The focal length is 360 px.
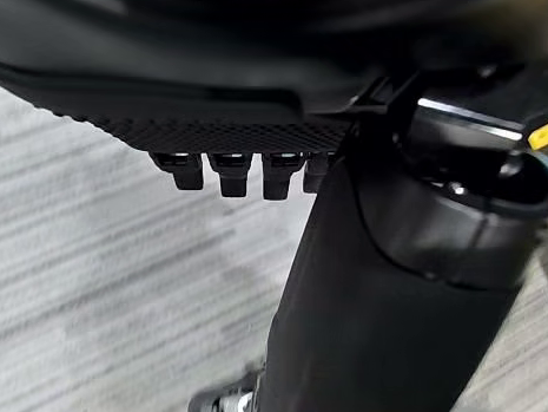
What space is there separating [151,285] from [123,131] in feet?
1.635

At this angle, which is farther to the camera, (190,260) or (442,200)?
(190,260)

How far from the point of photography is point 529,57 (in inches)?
2.11

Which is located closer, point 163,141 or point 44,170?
point 163,141

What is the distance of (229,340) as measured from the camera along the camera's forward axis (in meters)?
0.538

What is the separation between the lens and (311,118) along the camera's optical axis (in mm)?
64

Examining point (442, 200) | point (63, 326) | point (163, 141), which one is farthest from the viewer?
point (63, 326)

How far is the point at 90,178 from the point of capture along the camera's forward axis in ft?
1.813

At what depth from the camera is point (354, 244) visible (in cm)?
6.2

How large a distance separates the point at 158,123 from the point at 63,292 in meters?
0.550

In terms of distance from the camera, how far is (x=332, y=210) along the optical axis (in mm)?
65

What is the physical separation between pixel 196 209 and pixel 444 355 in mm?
520

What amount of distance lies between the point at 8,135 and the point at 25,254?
0.629ft

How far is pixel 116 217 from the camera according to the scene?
546mm

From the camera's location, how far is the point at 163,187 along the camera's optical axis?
55.7 cm

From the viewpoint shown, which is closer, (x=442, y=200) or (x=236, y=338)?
(x=442, y=200)

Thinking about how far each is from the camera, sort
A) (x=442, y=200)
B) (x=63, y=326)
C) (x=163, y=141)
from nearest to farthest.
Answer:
(x=442, y=200) → (x=163, y=141) → (x=63, y=326)

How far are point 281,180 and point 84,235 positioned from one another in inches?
19.01

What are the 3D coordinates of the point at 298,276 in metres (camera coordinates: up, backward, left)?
(-0.015, -0.075, -0.005)

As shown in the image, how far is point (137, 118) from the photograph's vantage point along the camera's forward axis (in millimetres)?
67

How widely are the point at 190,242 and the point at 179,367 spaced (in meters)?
0.188

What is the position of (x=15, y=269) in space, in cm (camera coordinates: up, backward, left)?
(-9.4, -50.9, 38.3)

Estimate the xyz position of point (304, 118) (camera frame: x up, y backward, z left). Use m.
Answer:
(0.015, -0.064, -0.005)
